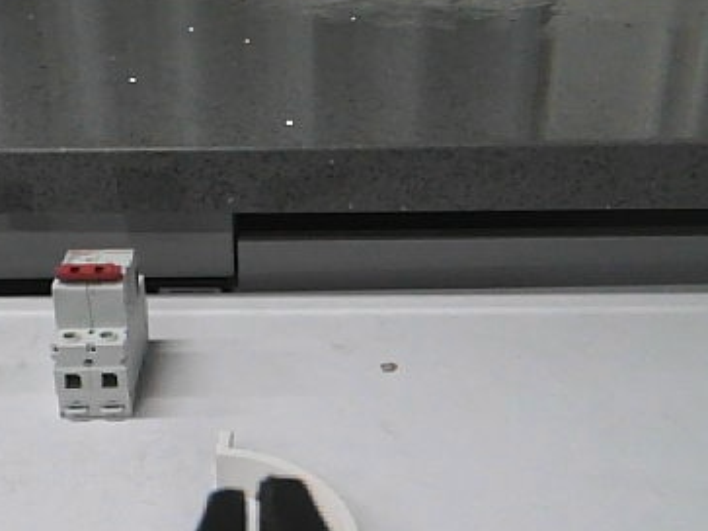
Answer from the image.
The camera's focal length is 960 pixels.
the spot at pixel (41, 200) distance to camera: 54 centimetres
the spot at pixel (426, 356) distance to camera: 52 centimetres
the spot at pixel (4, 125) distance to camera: 56 centimetres
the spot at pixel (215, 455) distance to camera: 44 centimetres
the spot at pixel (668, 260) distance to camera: 60 centimetres
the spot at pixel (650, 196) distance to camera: 56 centimetres
